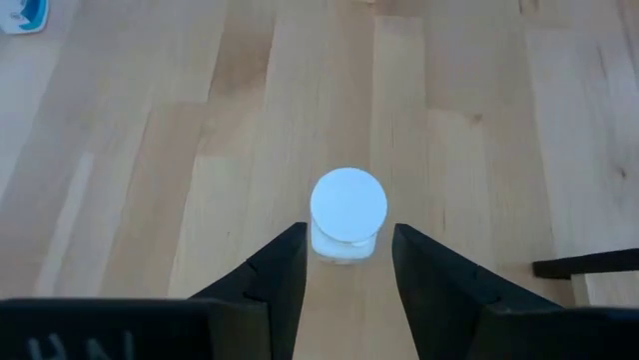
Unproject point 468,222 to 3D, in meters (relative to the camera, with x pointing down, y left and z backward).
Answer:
(0.030, -0.112, -0.246)

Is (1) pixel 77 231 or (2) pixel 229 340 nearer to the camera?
(2) pixel 229 340

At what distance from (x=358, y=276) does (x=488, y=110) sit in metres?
0.180

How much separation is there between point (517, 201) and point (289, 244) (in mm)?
232

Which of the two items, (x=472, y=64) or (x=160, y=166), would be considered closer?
(x=160, y=166)

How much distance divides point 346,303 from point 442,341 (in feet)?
0.541

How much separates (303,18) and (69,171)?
24.1 centimetres

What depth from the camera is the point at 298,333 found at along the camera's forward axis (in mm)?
221

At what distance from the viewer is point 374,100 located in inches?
10.97

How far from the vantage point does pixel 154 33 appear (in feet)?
0.981

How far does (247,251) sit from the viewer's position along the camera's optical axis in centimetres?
23.8

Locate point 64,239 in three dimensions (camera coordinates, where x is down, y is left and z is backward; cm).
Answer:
(4.2, 19.3, -23.9)

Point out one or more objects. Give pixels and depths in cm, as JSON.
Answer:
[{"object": "bottle", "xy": [346, 210], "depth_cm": 16.2}]

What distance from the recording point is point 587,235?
0.800 ft

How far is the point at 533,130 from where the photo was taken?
271 mm

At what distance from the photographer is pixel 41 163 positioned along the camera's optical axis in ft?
0.845

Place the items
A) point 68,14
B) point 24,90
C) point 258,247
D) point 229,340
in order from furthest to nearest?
point 68,14 → point 24,90 → point 258,247 → point 229,340

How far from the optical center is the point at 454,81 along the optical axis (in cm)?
28.6
